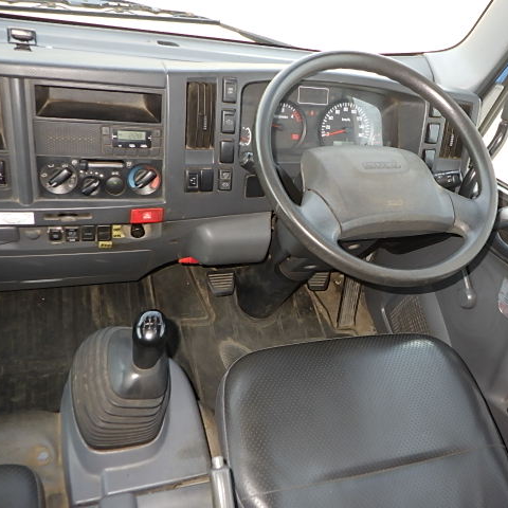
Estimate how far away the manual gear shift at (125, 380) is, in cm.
87.9
